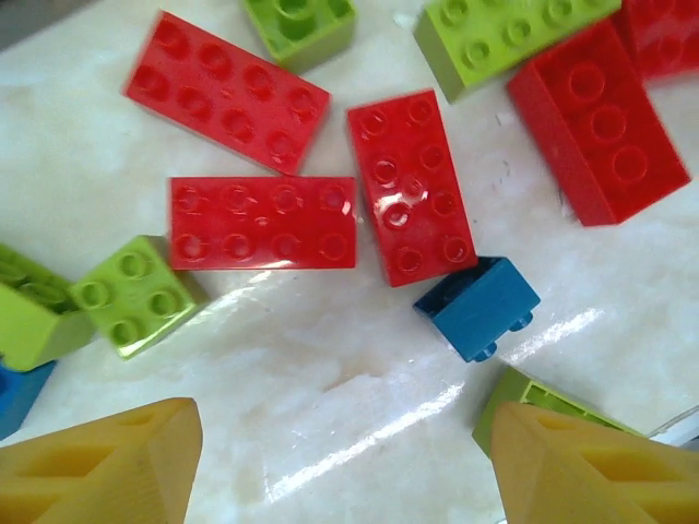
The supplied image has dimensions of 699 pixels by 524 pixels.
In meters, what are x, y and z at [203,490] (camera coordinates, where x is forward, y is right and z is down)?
(0.168, -0.055, 0.089)

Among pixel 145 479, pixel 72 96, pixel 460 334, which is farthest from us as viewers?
pixel 72 96

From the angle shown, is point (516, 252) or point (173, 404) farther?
point (516, 252)

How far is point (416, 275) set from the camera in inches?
5.86

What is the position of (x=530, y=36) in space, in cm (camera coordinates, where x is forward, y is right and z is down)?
(14.4, 6.4, -7.8)

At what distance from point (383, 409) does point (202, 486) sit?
0.077 m

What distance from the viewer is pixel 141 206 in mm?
163

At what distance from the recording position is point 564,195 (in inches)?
6.69

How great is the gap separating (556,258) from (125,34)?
0.188 metres

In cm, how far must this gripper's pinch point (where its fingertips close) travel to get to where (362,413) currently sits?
8.0

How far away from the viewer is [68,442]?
71 millimetres

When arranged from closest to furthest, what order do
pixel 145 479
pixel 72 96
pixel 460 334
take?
1. pixel 145 479
2. pixel 460 334
3. pixel 72 96

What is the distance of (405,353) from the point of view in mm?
169

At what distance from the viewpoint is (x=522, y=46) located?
0.145 metres

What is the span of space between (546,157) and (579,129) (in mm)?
18

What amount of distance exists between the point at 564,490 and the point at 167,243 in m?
0.144

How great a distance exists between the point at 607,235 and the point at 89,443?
184 millimetres

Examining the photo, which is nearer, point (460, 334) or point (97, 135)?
point (460, 334)

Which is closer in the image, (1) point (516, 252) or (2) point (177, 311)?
(2) point (177, 311)

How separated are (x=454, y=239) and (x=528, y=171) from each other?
51 millimetres

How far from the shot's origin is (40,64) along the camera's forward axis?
159 millimetres

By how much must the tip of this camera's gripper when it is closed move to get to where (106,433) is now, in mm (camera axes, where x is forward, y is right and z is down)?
(-21, -41, -5)

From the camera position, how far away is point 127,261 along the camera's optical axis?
144 mm

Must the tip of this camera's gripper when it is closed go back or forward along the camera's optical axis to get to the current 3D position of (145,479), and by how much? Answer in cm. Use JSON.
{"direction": "back", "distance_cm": 2.4}

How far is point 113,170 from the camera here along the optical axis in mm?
162

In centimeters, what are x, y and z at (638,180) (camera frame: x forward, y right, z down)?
(14.8, 10.3, -3.0)

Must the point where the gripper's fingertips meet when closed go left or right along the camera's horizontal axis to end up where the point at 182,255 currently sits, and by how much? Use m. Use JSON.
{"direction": "left", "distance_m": 0.054}
